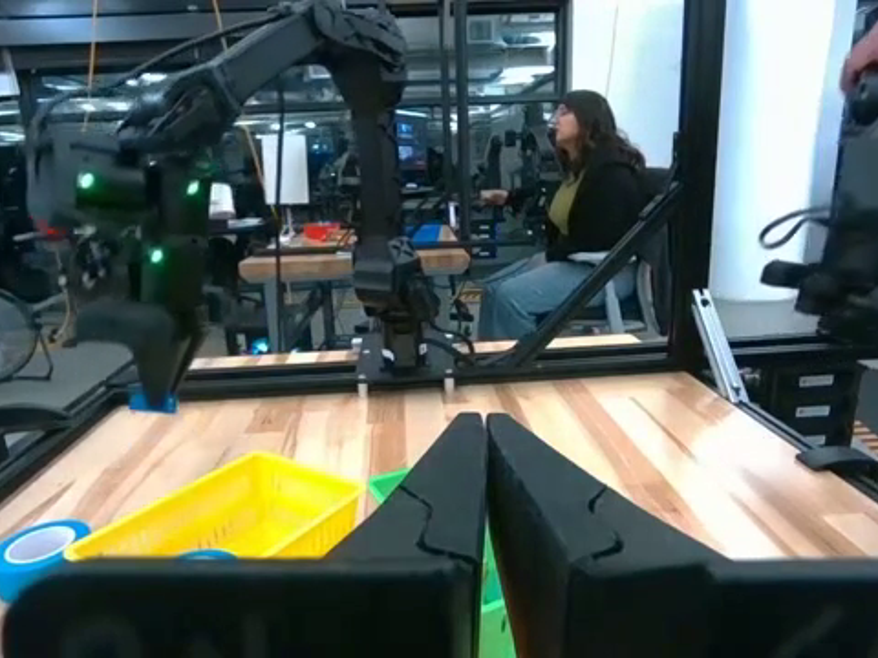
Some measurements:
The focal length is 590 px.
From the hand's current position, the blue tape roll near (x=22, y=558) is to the left.
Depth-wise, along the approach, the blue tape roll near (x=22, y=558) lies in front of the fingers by 22.1 centimetres.
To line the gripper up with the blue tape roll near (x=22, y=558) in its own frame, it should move 28.6 centimetres to the left and 22.0 centimetres down.
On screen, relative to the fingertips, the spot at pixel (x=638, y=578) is lower.
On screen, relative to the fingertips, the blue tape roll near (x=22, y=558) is lower.
